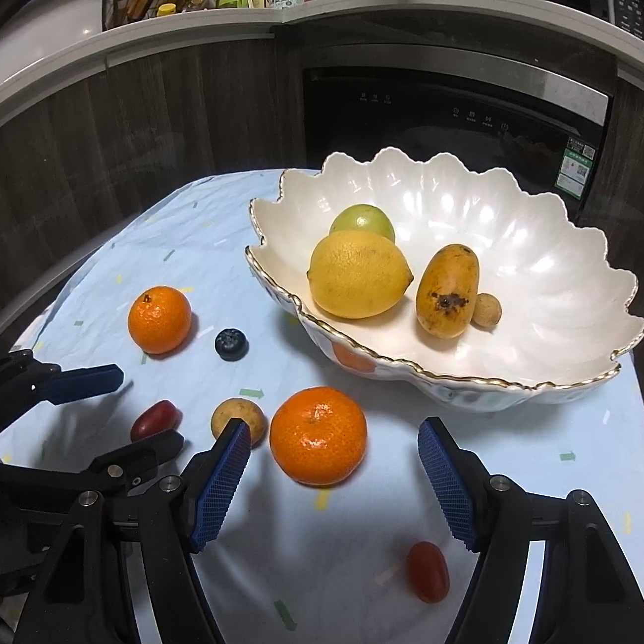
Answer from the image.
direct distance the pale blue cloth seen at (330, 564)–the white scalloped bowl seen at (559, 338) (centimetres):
20
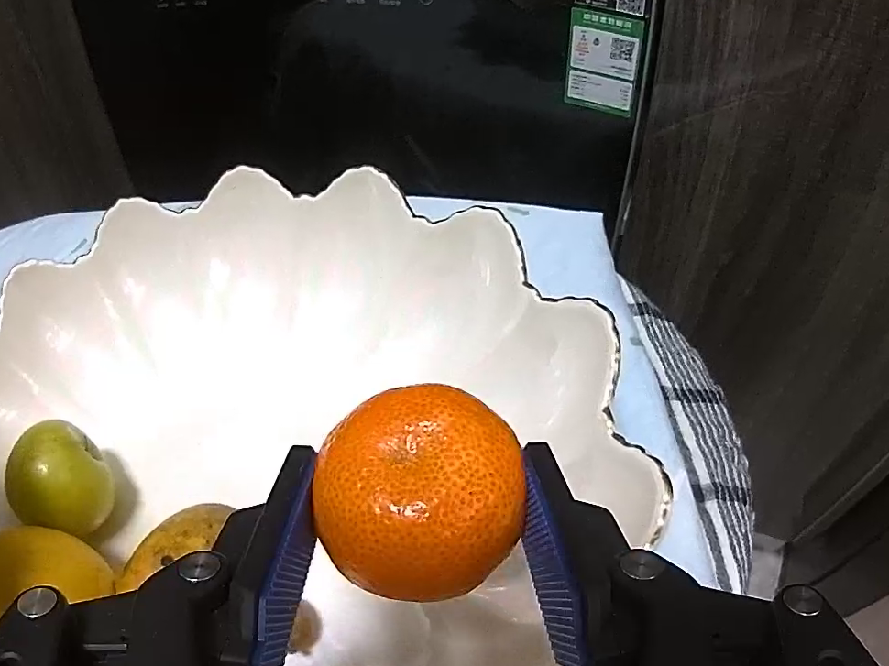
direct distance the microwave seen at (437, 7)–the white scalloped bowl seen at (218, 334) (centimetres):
25
